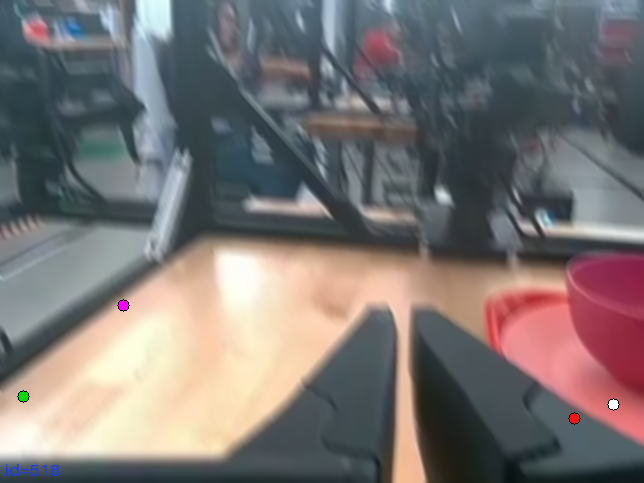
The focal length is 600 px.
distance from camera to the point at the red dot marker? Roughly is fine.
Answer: 66 mm
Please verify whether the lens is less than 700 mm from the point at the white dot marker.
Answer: yes
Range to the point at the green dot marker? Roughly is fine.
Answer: 430 mm
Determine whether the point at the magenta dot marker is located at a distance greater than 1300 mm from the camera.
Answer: no
